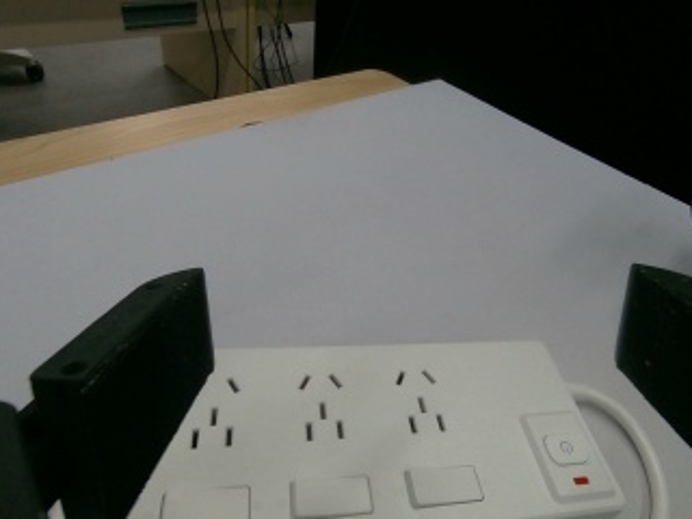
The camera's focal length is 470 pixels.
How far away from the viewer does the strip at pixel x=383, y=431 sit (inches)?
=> 7.6 inches
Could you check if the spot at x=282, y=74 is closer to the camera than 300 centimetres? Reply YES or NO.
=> YES
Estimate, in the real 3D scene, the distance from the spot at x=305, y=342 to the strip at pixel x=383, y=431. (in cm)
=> 7.5 centimetres
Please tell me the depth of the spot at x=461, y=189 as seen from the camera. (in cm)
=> 39.1 centimetres
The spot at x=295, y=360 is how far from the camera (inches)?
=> 8.4 inches
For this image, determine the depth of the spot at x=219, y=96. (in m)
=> 1.681 metres
